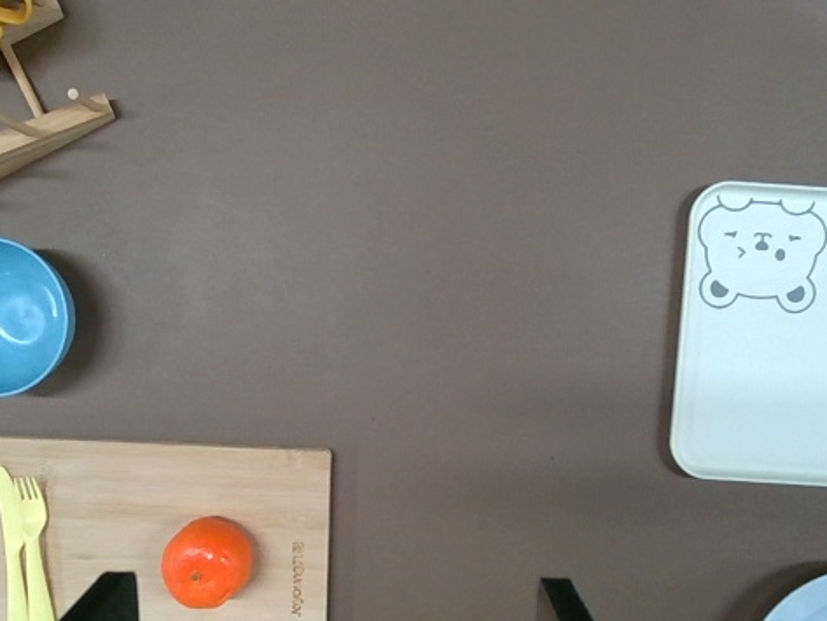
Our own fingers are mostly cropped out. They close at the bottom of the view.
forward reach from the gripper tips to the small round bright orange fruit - 15 inches.
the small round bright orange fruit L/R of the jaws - Left.
